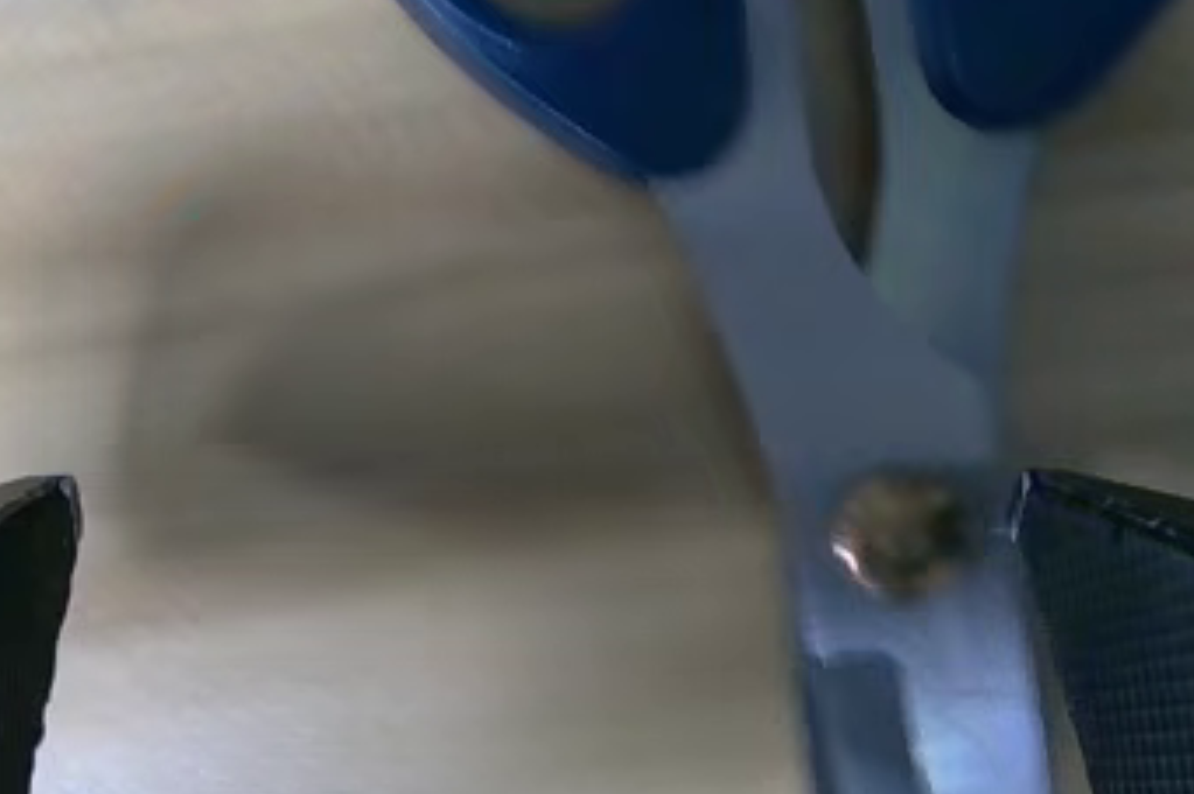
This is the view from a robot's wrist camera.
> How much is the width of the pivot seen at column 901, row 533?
0.010 m
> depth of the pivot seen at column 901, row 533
0.105 m
